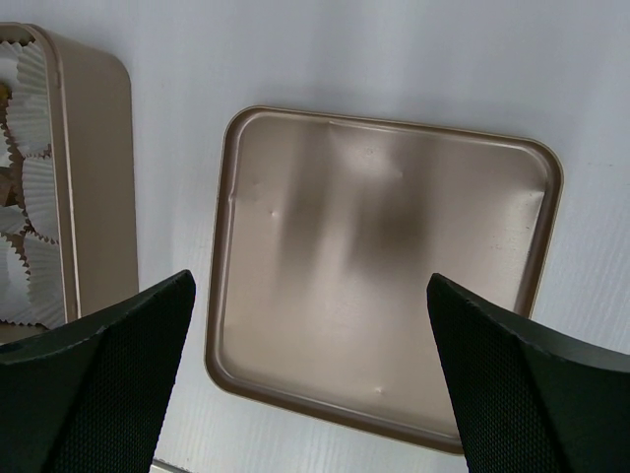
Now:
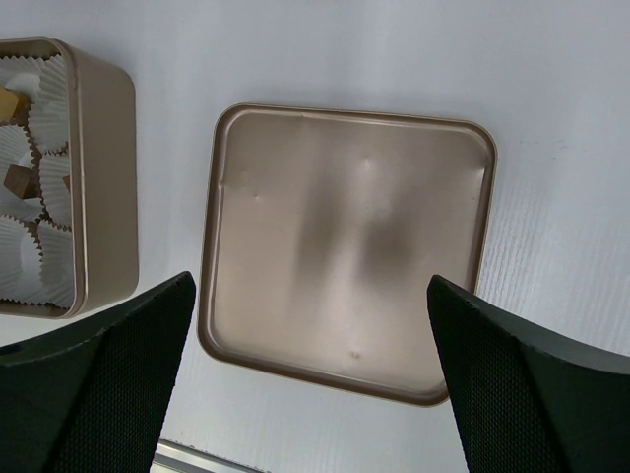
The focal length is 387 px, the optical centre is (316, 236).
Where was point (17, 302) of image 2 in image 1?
[4, 321]
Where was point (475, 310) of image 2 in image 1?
on the gripper
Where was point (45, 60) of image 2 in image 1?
[23, 46]
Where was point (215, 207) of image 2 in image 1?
[224, 222]
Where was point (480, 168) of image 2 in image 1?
[539, 193]
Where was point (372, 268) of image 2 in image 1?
[404, 300]
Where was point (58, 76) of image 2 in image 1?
[40, 66]
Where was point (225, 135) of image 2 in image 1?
[237, 141]
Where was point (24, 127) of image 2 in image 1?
[2, 125]
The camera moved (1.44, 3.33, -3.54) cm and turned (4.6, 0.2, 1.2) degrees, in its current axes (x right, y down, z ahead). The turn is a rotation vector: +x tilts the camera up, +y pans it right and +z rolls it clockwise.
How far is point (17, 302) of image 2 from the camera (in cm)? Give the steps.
Same point in image 1: (4, 321)
Lens distortion: small
Corrected for the turn = (4, 321) rotated by (-4.6, -0.2, -1.2) degrees = (-3, 361)
Disparity in y = 361 - 302 = 59 px
Pixels from centre = 361 - 236 = 125 px
Depth = (focal length × move down - pixels from centre × move ahead) / disparity = (387 × 3.33 - 125 × (-3.54)) / 59 = (1288.71 - (-442.5)) / 59 = 1731.21 / 59 = 29.3 cm
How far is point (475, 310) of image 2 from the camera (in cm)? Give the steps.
Same point in image 1: it moves with the camera, so can't triangulate
Depth ≈ 10.6 cm
